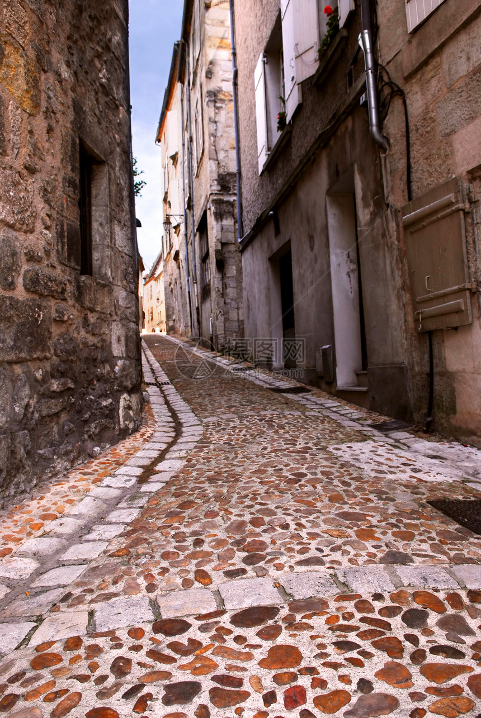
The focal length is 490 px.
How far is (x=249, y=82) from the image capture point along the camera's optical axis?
400 inches

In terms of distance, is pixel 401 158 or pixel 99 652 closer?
pixel 99 652

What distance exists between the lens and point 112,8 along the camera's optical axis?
4.62m

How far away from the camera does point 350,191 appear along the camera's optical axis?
20.7 ft

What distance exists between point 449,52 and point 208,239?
10.0m

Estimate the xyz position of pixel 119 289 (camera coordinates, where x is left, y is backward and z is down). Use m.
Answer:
(1.13, -4.58, -0.66)

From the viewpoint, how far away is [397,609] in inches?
67.9

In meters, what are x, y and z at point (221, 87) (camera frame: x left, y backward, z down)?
(0.52, -13.08, -7.28)

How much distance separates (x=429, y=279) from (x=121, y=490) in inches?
119

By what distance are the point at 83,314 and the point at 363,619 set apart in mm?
2980

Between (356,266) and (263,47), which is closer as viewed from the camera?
(356,266)

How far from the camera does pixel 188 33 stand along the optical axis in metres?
16.9

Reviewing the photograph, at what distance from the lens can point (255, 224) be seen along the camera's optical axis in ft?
32.4

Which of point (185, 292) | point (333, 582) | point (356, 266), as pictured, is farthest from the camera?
point (185, 292)

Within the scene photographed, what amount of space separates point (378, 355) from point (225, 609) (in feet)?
12.5

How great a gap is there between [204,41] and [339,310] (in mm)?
10745

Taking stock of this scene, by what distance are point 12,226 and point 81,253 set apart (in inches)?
51.5

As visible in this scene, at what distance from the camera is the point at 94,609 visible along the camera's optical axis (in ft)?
6.04

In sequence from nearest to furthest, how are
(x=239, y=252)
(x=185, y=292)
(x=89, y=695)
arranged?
(x=89, y=695)
(x=239, y=252)
(x=185, y=292)

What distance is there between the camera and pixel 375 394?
530cm

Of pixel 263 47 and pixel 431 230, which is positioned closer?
pixel 431 230

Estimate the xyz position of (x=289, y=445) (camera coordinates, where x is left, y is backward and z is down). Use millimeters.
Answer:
(-410, -4090, 721)

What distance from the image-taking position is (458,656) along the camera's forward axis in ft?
4.82
